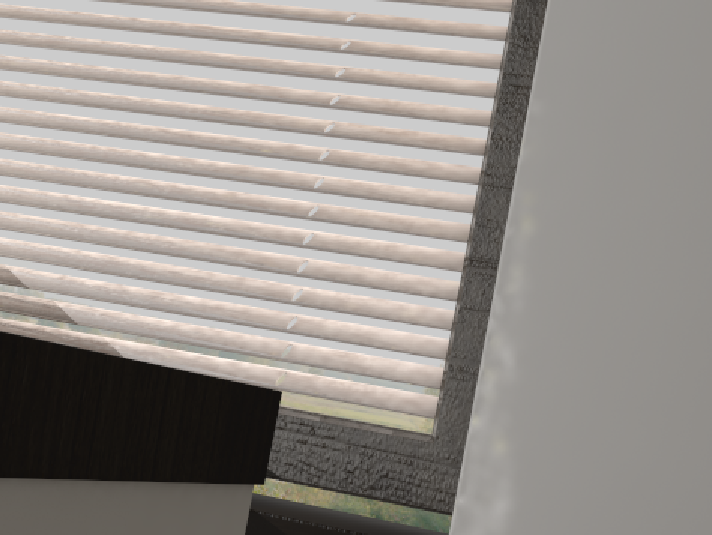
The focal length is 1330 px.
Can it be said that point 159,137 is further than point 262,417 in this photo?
Yes

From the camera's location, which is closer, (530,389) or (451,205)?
(530,389)

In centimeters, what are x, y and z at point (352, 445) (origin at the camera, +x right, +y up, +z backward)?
(0, -21, -154)

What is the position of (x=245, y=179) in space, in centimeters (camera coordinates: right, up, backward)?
(-14, 11, -167)

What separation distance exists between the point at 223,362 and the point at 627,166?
2.09 ft

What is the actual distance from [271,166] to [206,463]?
36.1ft

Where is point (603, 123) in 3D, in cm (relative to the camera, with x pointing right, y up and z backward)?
(23, 13, -124)

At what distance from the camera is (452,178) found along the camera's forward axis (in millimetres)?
1588

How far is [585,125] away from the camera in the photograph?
1.24 meters

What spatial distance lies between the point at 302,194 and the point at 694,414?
10673mm

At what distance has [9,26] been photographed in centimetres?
1045

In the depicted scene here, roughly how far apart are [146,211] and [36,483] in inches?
47.9

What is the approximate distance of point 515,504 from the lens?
3.95 ft

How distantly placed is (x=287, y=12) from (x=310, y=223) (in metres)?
10.1

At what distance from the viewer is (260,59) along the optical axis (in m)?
1.71

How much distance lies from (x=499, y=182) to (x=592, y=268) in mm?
339

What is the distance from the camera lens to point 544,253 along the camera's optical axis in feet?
4.05

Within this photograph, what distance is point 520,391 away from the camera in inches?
48.0

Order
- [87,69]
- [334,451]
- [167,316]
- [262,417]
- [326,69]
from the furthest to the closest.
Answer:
[167,316] → [87,69] → [326,69] → [334,451] → [262,417]

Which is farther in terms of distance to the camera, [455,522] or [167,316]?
[167,316]

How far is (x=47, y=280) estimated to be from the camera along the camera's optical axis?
1.75 m

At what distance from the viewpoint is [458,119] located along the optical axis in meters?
1.60

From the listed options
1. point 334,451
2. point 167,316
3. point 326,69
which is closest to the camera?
point 334,451
